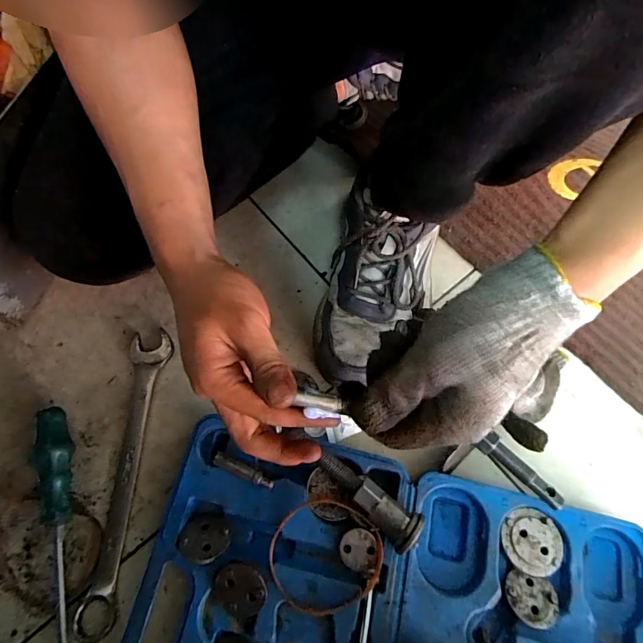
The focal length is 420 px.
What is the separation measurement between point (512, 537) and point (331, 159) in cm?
44.0

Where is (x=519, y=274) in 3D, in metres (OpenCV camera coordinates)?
(0.106, -0.026, 0.230)

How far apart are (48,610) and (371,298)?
0.376 meters

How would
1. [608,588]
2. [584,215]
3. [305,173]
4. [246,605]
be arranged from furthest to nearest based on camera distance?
1. [305,173]
2. [608,588]
3. [246,605]
4. [584,215]

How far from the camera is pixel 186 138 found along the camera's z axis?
291mm

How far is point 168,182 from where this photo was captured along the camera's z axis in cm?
27.5

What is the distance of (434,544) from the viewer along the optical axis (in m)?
0.374

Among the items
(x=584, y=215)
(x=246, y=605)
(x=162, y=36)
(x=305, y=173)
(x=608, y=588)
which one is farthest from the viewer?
(x=305, y=173)

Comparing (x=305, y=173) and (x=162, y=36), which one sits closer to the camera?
(x=162, y=36)

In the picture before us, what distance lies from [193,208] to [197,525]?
0.861 feet

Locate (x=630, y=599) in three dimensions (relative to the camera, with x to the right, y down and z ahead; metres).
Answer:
(0.249, 0.224, 0.360)

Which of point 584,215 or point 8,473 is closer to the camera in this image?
point 584,215

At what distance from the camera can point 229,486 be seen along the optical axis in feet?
1.182

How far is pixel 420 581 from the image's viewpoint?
0.350 m

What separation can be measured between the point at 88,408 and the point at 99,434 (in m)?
0.028

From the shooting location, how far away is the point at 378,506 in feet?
1.114

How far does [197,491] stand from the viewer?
360 millimetres

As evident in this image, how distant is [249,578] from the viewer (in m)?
0.326

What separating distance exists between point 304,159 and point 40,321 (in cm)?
35.1

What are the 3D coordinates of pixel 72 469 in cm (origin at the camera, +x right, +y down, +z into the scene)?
(-22.4, 13.3, 37.6)

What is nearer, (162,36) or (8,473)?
(162,36)

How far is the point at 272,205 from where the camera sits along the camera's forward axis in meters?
0.497

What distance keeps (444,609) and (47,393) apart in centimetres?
40.1
